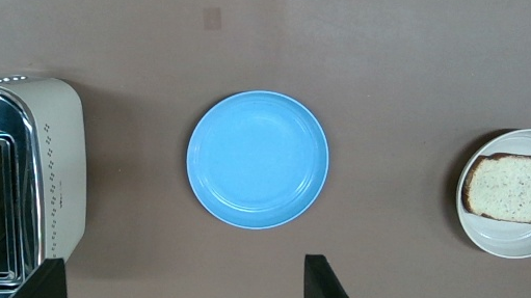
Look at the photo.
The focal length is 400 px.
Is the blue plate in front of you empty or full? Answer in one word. Empty
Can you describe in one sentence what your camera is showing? A blue plate sits on a greyish-brown surface between a white and silver toaster on the left and a white plate holding a slice of bread on the right.
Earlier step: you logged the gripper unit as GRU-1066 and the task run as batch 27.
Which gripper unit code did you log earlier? The gripper unit was logged as GRU-1066.
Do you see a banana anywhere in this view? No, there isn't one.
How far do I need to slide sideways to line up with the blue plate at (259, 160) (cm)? From here, 7.5 centimetres right.
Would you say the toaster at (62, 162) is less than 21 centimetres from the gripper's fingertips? no
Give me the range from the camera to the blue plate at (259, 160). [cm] The blue plate at (259, 160) sits about 57.8 centimetres away.
